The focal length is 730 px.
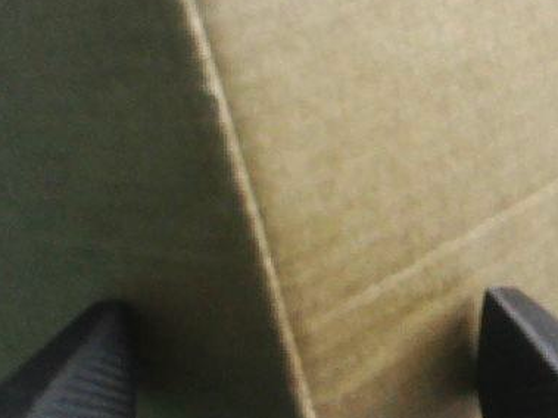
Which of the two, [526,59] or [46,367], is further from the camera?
[526,59]

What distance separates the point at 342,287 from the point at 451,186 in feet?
0.088

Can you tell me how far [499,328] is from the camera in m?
0.108

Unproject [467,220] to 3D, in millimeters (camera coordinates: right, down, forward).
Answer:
(31, 2, 118)

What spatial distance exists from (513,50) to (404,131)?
1.19 inches

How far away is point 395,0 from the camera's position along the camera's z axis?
0.104 meters

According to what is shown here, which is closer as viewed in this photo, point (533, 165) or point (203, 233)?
point (203, 233)

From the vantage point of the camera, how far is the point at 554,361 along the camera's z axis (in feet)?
0.302

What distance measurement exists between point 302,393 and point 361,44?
0.049 m

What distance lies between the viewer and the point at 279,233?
0.094 metres

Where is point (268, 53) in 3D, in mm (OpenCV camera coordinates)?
(-1, -20, 91)

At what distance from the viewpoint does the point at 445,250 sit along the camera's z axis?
0.379ft

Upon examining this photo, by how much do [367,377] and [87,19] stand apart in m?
0.063

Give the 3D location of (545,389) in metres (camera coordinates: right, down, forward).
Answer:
(0.033, 0.022, 0.093)

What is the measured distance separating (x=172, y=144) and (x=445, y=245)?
4.8 cm

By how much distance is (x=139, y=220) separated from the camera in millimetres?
106

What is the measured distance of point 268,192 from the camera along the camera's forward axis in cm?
9.3

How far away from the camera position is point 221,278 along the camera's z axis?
100mm

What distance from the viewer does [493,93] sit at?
0.120m

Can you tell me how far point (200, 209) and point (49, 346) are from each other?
2.9cm
